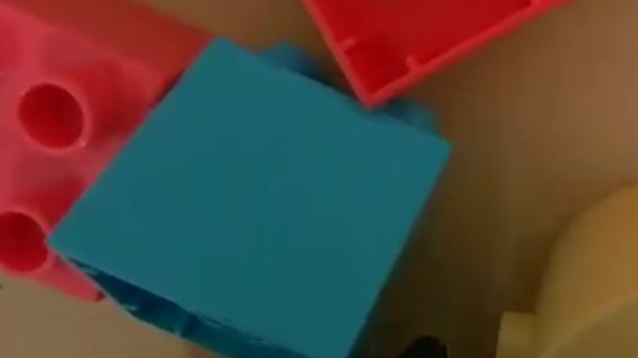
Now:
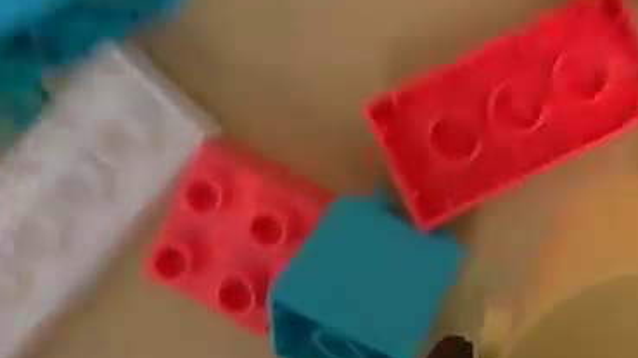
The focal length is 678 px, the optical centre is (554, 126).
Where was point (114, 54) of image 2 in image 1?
out of view
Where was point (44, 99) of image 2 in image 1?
out of view
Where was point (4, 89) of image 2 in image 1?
out of view
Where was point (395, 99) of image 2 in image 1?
out of view
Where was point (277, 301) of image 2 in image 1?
[74, 264]
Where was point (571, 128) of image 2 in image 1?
out of view
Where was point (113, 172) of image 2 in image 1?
out of view
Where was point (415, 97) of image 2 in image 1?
out of view
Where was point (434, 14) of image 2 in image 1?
out of view
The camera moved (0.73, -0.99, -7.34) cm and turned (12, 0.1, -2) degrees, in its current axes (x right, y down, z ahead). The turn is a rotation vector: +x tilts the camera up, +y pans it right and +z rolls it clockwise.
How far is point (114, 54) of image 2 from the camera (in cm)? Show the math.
Same point in image 1: out of view, so can't triangulate
Estimated depth: about 15.6 cm
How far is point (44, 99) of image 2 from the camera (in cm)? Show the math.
Same point in image 1: out of view, so can't triangulate
Estimated depth: about 16.1 cm
